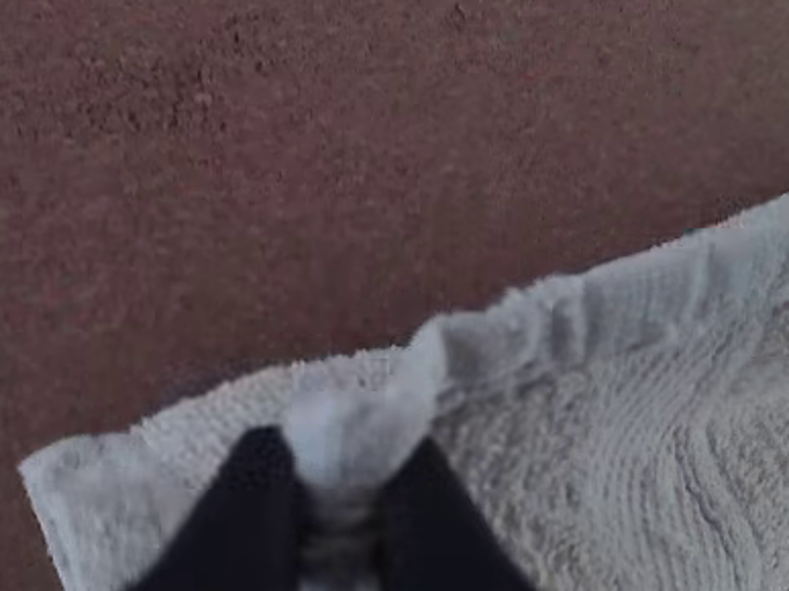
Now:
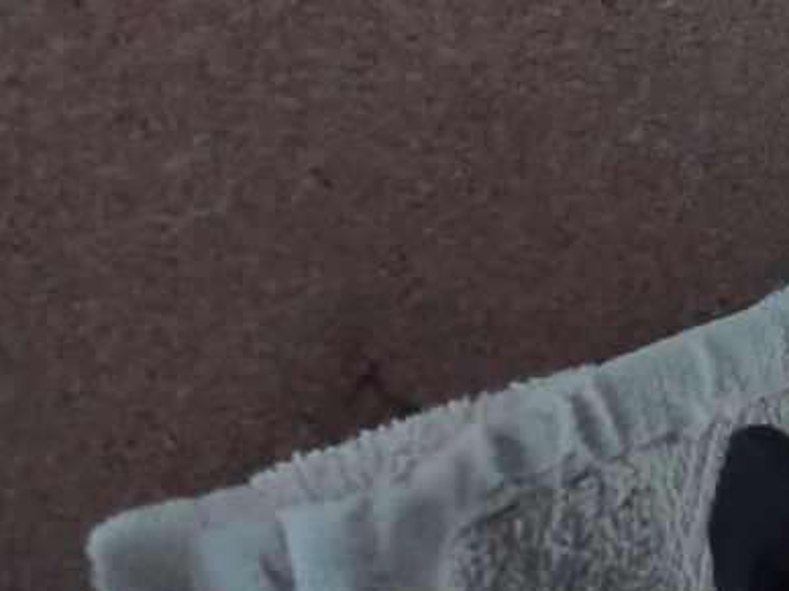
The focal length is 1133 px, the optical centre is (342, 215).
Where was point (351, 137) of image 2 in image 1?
[208, 276]
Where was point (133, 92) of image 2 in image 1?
[54, 244]
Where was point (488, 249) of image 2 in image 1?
[307, 355]
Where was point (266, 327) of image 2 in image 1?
[149, 410]
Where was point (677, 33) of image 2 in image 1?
[456, 191]
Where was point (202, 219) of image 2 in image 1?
[103, 334]
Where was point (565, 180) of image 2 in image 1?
[366, 304]
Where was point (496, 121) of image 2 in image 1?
[313, 262]
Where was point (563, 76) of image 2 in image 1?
[365, 228]
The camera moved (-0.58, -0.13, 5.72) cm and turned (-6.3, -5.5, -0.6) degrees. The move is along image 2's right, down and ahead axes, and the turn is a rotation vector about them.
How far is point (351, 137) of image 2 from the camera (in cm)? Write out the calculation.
In image 1: (208, 276)
Lens distortion: small
Without the rotation = (208, 276) rotated by (6.3, 5.5, 0.6) degrees = (317, 150)
Parallax in x = 317 - 351 = -34 px
Pixels from centre = 317 - 342 = -25 px
Depth = (focal length × move right - pixels from centre × move ahead) / parallax = (1133 × (-0.58) - (-25) × 5.72) / (-34) = (-657.14 - (-143)) / (-34) = -514.14 / (-34) = 15.1 cm
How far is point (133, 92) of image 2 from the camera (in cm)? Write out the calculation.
In image 1: (54, 244)
Lens distortion: too large to triangulate
Estimated depth ≈ 13.6 cm
